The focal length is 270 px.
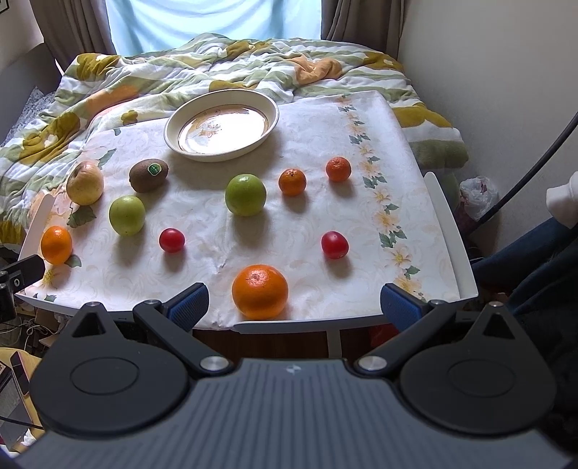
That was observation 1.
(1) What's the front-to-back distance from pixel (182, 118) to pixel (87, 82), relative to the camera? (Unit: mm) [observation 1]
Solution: Pixel (87, 82) is farther by 384 mm.
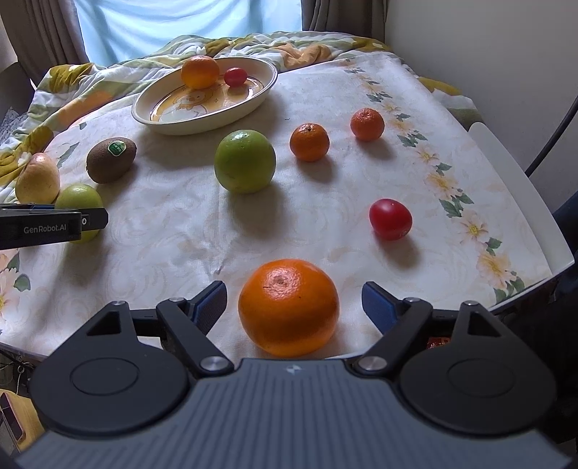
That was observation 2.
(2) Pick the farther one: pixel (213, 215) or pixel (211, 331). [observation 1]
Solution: Pixel (213, 215) is further.
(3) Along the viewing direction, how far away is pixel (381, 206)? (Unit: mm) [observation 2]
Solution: 194 mm.
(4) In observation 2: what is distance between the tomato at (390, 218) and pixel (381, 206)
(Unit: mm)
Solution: It's about 13 mm.
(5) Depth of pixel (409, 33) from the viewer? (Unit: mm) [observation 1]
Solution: Approximately 1020 mm.
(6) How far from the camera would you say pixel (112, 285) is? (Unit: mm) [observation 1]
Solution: Looks like 286 mm.
